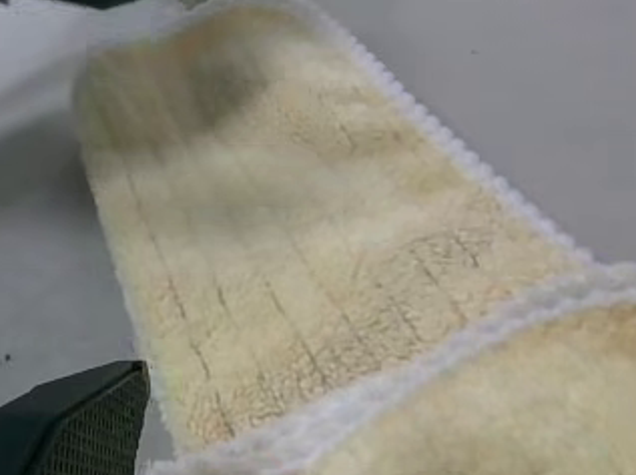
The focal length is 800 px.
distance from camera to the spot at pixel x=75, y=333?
24 cm
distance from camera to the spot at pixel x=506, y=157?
25 cm
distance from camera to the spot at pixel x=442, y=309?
20 cm
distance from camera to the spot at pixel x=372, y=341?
20 cm
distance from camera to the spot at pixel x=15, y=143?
35 cm
